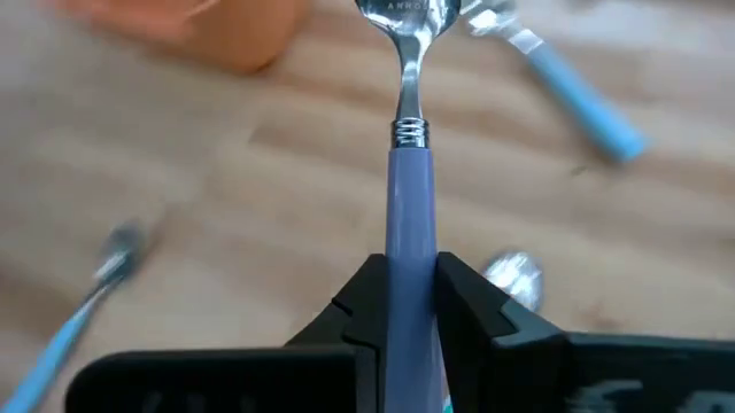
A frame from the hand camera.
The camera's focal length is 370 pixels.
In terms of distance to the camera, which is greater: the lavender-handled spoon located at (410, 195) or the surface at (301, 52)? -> The surface at (301, 52).
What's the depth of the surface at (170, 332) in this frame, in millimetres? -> About 243 mm.
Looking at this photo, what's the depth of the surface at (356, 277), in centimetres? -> About 8.7 cm.
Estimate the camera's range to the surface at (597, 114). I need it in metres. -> About 0.223 m.
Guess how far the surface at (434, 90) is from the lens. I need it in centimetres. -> About 24.8 cm.
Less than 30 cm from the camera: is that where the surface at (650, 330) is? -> Yes.
